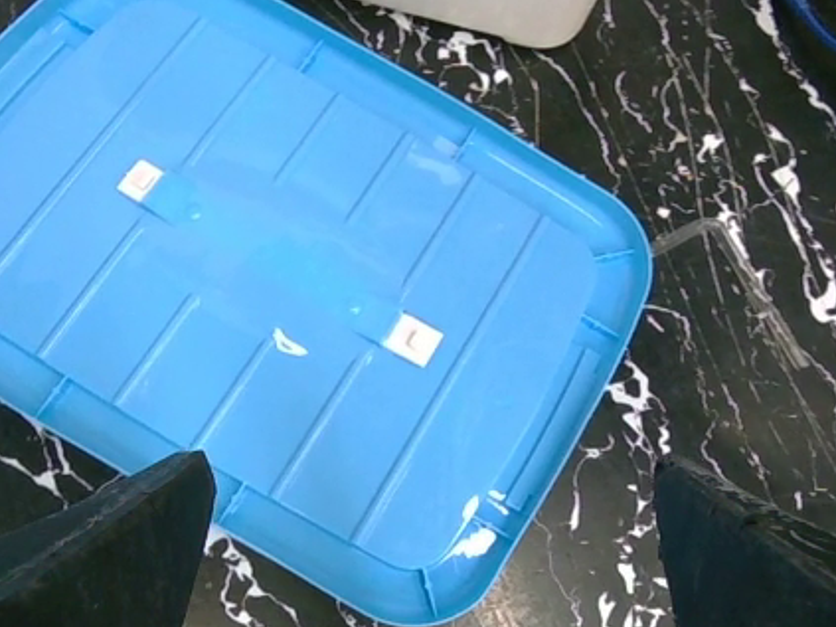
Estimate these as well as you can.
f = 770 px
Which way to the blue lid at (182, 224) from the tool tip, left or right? I'm going with left.
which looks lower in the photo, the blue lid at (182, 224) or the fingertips The fingertips are lower in the photo.
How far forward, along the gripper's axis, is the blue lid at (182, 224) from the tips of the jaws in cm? Around 21.2 cm forward.
